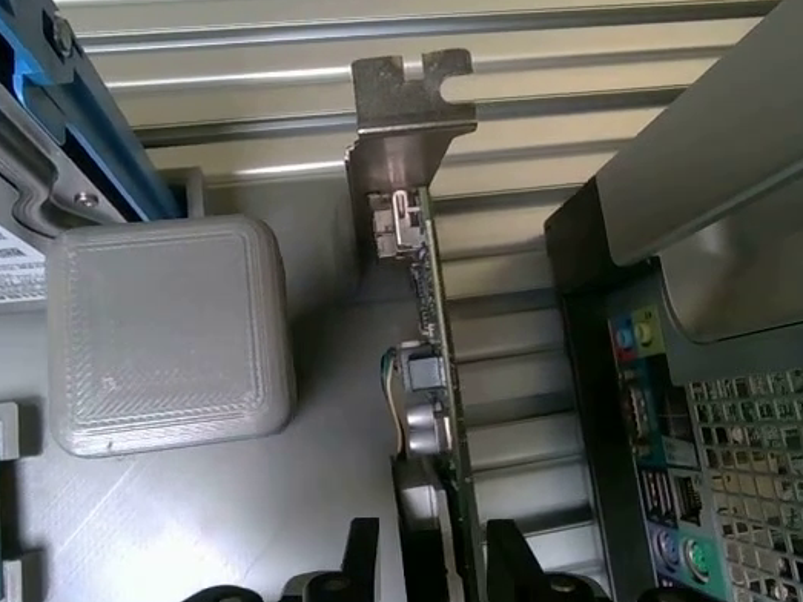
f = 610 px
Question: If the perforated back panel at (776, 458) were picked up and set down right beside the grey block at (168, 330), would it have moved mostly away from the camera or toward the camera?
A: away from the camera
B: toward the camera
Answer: B: toward the camera

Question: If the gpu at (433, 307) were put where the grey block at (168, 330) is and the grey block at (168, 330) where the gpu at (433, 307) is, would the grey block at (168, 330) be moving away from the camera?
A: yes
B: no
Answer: A: yes

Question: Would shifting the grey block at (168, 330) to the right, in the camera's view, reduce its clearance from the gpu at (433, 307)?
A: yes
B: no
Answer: A: yes

